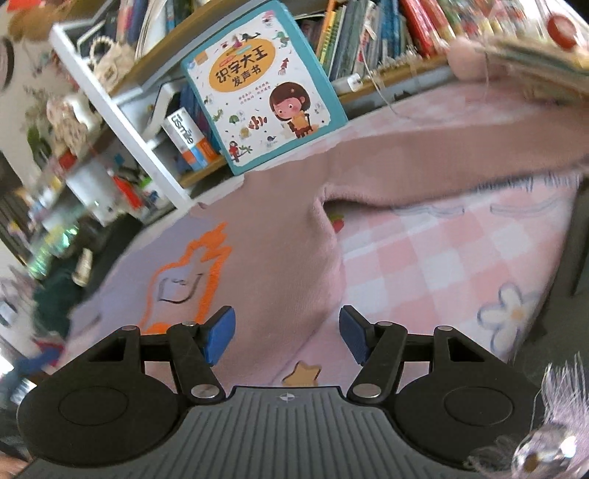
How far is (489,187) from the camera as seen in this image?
17.0 centimetres

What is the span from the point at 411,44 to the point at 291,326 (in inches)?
21.90

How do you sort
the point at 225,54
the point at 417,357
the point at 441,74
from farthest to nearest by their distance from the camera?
the point at 225,54 → the point at 441,74 → the point at 417,357

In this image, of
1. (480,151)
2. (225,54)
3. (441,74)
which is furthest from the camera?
(225,54)

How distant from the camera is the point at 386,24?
37.5cm

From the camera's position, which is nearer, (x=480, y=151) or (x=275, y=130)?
(x=480, y=151)

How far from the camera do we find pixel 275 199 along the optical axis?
1.099 feet

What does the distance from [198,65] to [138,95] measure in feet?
0.752

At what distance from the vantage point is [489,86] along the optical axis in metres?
0.272

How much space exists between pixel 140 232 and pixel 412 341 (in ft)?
2.572

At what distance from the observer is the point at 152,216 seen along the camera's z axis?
0.759 m

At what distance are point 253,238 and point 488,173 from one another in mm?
239

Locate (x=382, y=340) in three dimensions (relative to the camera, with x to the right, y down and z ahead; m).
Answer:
(0.031, 0.030, 0.080)

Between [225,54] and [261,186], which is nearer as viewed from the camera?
[261,186]

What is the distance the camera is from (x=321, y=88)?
1.370ft

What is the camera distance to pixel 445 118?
276 mm

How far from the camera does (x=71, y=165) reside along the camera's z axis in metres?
0.649

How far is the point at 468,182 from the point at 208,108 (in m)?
0.483

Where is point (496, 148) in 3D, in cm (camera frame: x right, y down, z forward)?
(19.9, -9.2, 19.0)

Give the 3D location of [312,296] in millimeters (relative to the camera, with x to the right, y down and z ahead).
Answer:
(19, 35, 186)

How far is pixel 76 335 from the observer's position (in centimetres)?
44.6

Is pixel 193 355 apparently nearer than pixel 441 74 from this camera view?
Yes

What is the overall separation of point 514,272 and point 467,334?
4.9 centimetres
